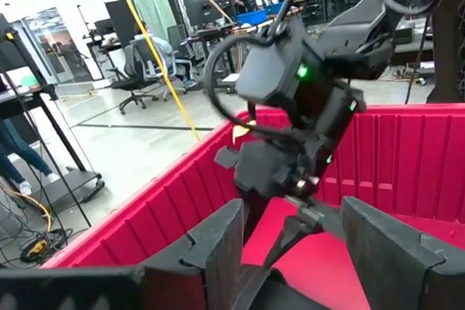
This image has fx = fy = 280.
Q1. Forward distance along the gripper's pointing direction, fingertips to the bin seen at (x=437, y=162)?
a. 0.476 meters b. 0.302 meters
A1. b.

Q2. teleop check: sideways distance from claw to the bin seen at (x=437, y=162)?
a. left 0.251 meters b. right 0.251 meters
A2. b.

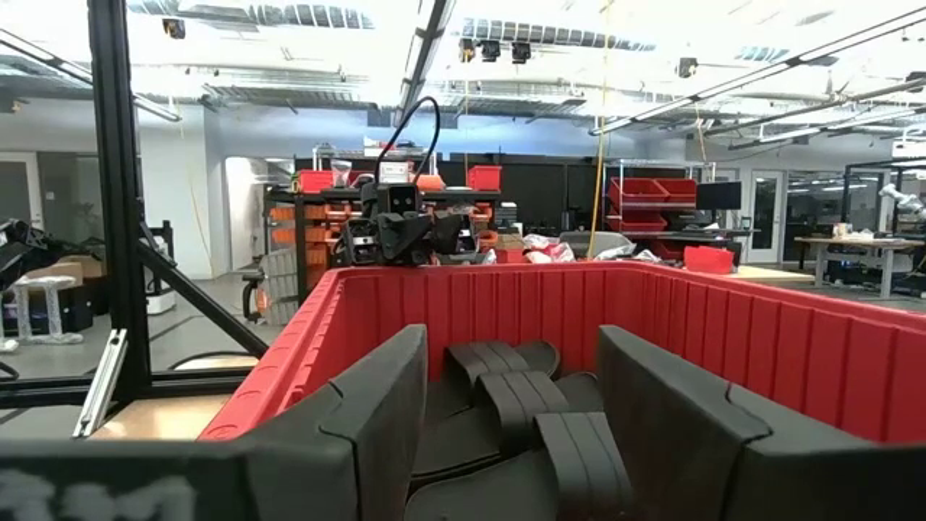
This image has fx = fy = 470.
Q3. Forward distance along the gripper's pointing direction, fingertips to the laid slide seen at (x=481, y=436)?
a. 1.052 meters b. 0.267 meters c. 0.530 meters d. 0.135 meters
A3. b.

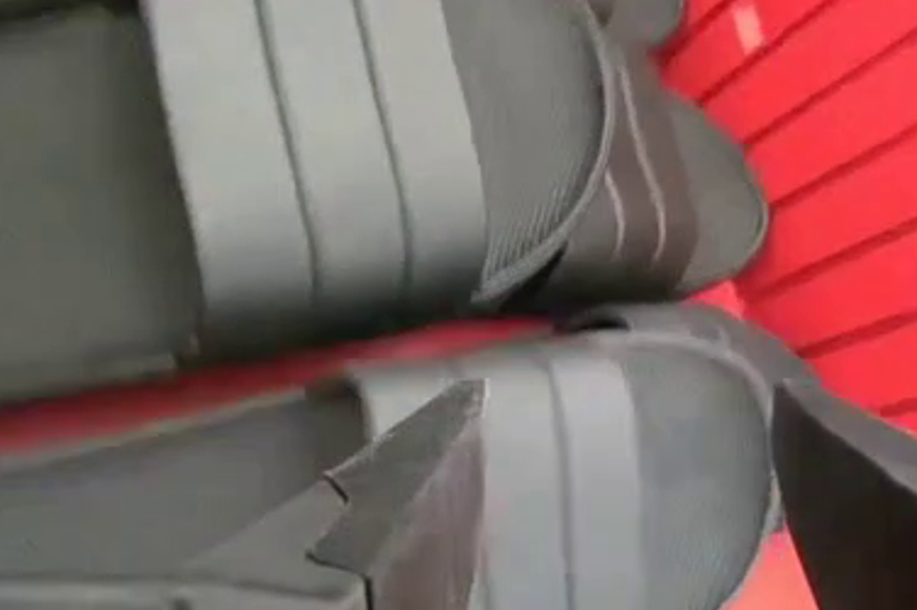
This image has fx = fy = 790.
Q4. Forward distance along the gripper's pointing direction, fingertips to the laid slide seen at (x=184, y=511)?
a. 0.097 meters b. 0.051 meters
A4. b.

